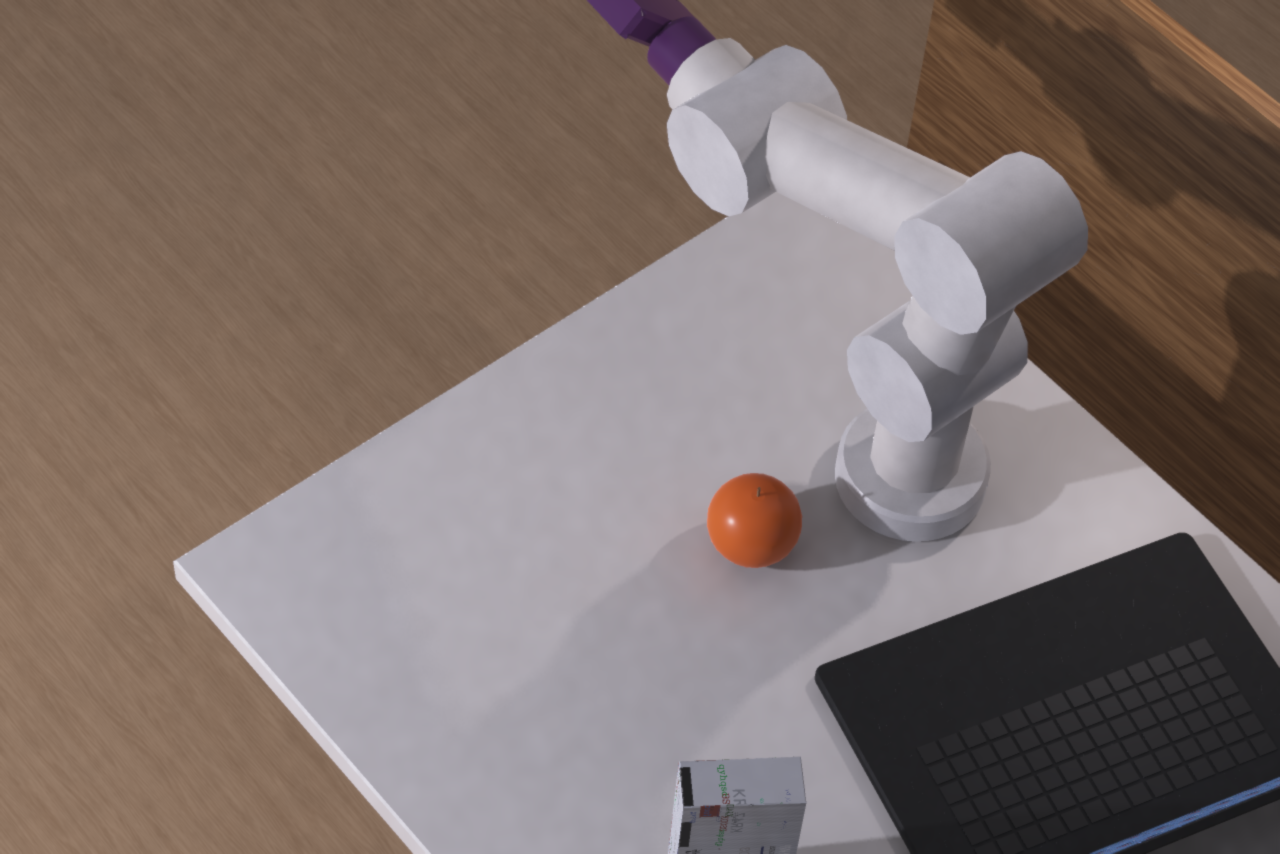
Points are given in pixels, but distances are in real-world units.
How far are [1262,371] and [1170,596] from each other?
25.9 cm

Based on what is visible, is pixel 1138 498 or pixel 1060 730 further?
pixel 1138 498

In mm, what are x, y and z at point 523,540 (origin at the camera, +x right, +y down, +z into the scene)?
(-96, 93, 2293)

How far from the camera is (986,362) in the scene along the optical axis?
7.130 feet

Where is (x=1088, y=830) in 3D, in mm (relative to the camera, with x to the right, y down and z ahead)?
(345, 310, 2146)

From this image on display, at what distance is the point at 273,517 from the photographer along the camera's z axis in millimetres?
2294

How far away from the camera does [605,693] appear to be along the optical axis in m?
2.21

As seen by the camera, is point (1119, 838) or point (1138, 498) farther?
point (1138, 498)

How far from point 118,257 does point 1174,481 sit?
1.55 metres

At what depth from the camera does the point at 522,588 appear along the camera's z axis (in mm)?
2265

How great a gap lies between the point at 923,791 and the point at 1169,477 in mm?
585

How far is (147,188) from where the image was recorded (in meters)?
3.67

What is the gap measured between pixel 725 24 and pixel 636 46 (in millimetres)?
133

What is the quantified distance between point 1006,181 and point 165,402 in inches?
65.87

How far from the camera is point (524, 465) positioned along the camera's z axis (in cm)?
233.7

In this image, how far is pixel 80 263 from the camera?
141.29 inches

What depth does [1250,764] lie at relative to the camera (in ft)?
7.18

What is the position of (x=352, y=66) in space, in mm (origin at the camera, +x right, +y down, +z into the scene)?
(-392, -492, 3812)

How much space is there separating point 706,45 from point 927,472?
15.35 inches

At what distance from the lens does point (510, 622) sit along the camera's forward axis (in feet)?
7.37
